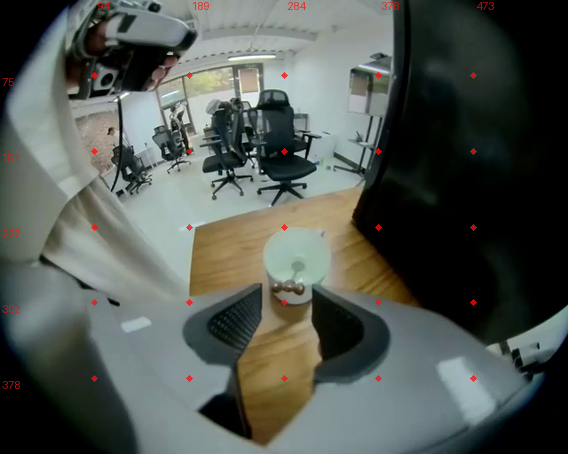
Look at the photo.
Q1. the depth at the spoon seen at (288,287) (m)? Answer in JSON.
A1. {"result_m": 0.11}

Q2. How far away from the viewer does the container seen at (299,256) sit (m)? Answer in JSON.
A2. {"result_m": 0.15}

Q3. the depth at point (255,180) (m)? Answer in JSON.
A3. {"result_m": 2.00}

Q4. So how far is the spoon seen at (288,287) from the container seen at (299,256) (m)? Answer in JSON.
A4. {"result_m": 0.05}

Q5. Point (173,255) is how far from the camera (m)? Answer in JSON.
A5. {"result_m": 1.12}

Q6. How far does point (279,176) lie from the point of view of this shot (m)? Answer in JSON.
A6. {"result_m": 1.14}

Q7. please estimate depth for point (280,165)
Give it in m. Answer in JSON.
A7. {"result_m": 1.31}

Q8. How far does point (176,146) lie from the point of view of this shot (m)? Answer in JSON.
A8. {"result_m": 2.63}

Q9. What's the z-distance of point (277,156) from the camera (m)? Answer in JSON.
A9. {"result_m": 1.50}

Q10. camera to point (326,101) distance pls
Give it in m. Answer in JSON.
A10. {"result_m": 2.27}

